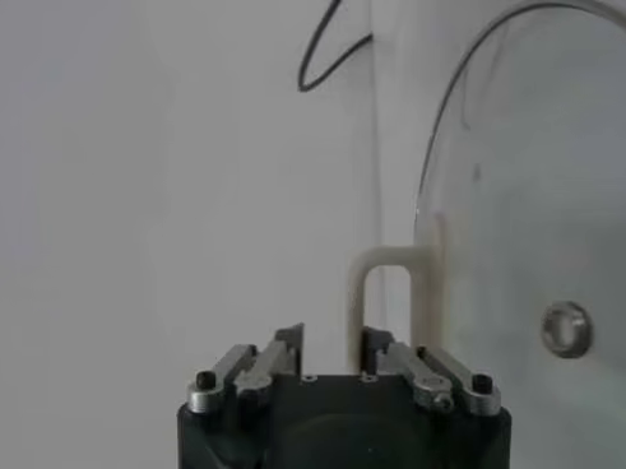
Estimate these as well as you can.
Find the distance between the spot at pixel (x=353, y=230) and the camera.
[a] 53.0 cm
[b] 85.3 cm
[a] 53.0 cm
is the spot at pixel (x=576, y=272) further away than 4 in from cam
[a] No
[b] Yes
[b] Yes
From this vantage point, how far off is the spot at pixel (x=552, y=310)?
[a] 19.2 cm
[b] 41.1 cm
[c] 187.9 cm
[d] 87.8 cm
[a] 19.2 cm
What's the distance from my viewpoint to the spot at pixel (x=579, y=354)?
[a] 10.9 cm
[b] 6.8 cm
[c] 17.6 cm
[c] 17.6 cm
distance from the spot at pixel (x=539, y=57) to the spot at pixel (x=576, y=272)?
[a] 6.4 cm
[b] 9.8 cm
[b] 9.8 cm
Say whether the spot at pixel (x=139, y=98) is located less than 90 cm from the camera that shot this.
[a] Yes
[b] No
[a] Yes
